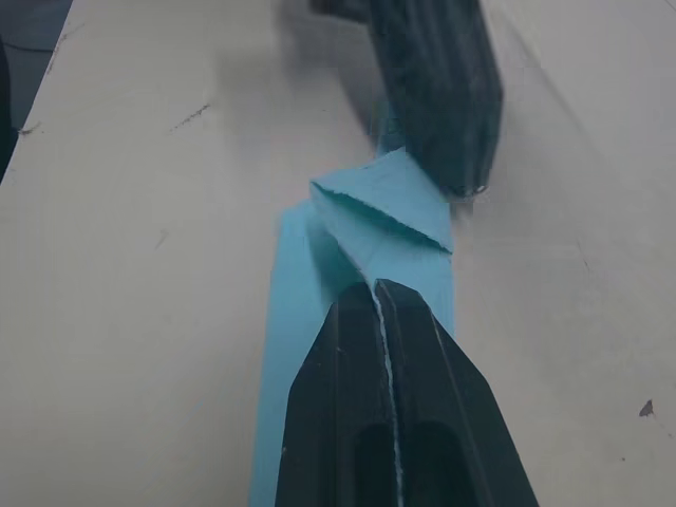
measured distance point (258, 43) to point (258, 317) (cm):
10.1
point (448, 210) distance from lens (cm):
12.1
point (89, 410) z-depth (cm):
7.6
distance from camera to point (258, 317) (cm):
9.4
